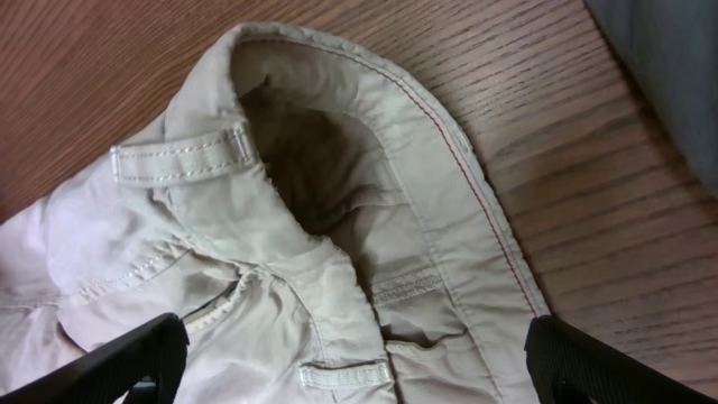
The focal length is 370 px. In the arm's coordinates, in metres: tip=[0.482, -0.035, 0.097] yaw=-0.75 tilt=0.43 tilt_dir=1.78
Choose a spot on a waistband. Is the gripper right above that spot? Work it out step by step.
Waistband: at (336, 225)
Going straight down, the gripper lands at: (421, 242)
Offset right in the image ≈ -0.044 m
Offset up in the image ≈ 0.006 m
Image right, in the arm's axes = (cos(yaw), sin(yaw)) = (cos(-0.75), sin(-0.75)) = (0.732, -0.682)
Image up, in the arm's axes = (-sin(yaw), cos(yaw)) = (0.682, 0.732)
Move = offset right * image right + offset up * image up = -0.044 * (0.732, -0.682) + 0.006 * (0.682, 0.732) = (-0.028, 0.034) m
New position = tip + move = (0.482, -0.035) + (-0.028, 0.034) = (0.454, -0.001) m
Length of the move = sqrt((-0.028)^2 + 0.034^2) = 0.044 m
Lined up (within 0.02 m)? 0.044 >= 0.02, so no
